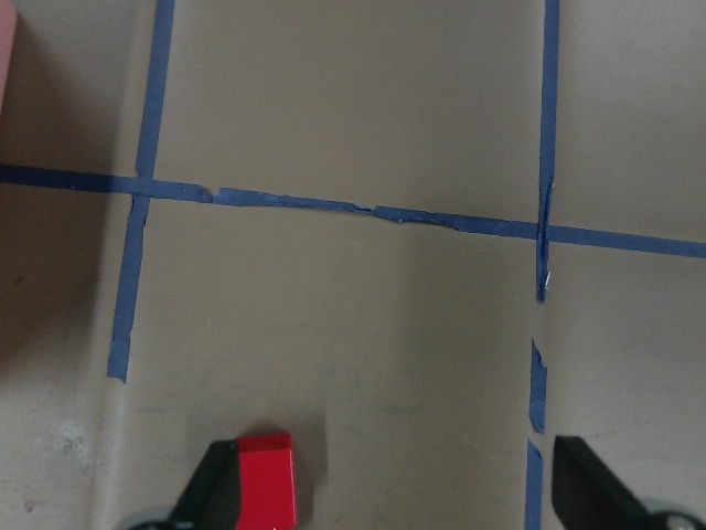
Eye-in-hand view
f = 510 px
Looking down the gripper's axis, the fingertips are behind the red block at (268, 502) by 7.7 cm.
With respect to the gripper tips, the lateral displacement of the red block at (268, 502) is 5.3 cm left.
